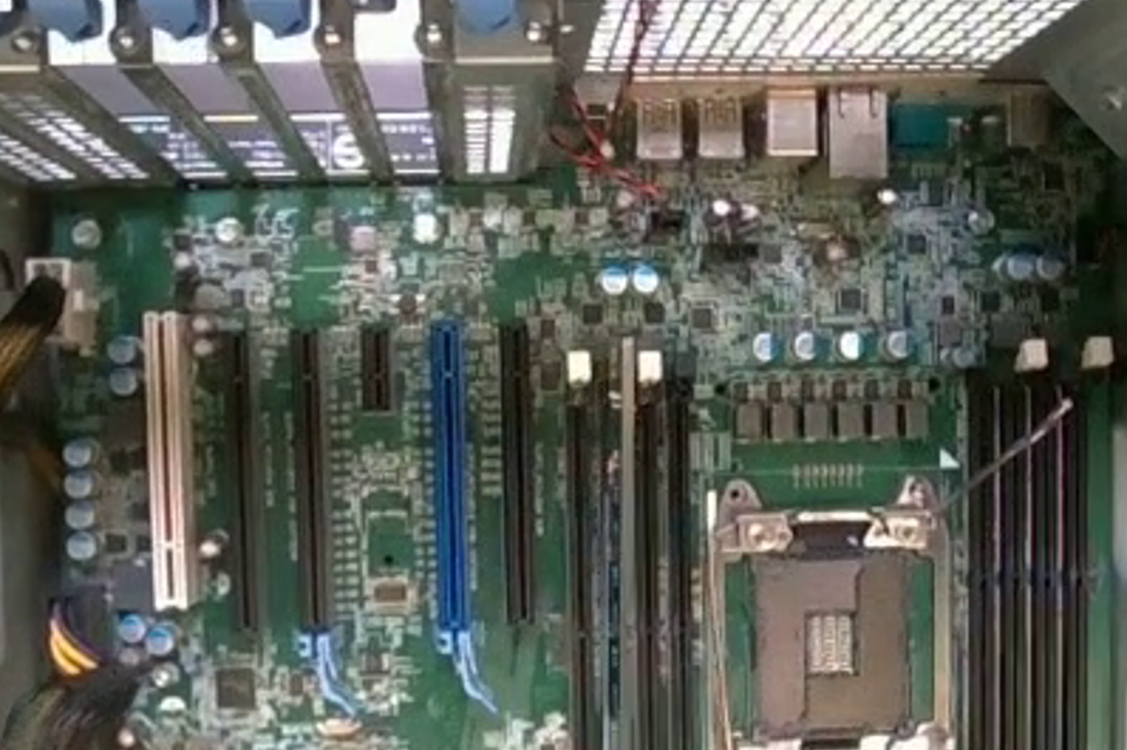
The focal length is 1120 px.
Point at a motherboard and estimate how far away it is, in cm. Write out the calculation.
Position in the image: (686, 479)
Opposite edges: (66, 542), (1108, 531)
Size in pixels = √((1108 − 66)² + (542 − 531)²) = 1042 px
Physical size ≈ 31.8 cm
Depth = focal length × physical size ÷ size in pixels = 1120 × 31.8 ÷ 1042 = 34.2 cm
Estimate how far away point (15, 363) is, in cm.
26.4
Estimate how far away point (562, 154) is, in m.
0.33
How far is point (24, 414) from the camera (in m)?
0.32
